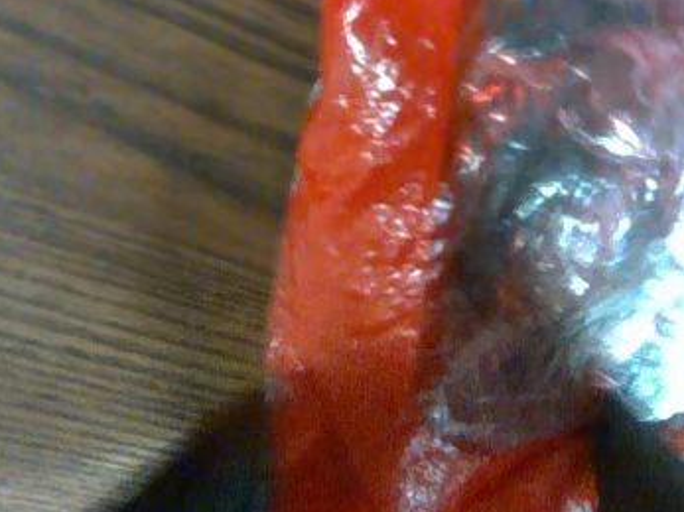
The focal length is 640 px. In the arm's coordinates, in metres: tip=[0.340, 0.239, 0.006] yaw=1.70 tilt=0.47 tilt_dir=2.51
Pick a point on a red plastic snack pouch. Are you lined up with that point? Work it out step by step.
Red plastic snack pouch: pixel (627, 4)
Going straight down, the gripper lands at: (426, 421)
Gap right in the image ≈ 0.030 m
Gap up in the image ≈ 0.062 m
Image right, in the arm's axes = (cos(yaw), sin(yaw)) = (cos(1.70), sin(1.70)) = (-0.129, 0.992)
Image up, in the arm's axes = (-sin(yaw), cos(yaw)) = (-0.992, -0.129)
Move = gap right * image right + gap up * image up = 0.030 * (-0.129, 0.992) + 0.062 * (-0.992, -0.129) = (-0.065, 0.022) m
New position = tip + move = (0.340, 0.239) + (-0.065, 0.022) = (0.275, 0.261) m
Length of the move = sqrt((-0.065)^2 + 0.022^2) = 0.069 m
Lined up (within 0.02 m)? 0.069 >= 0.02, so no
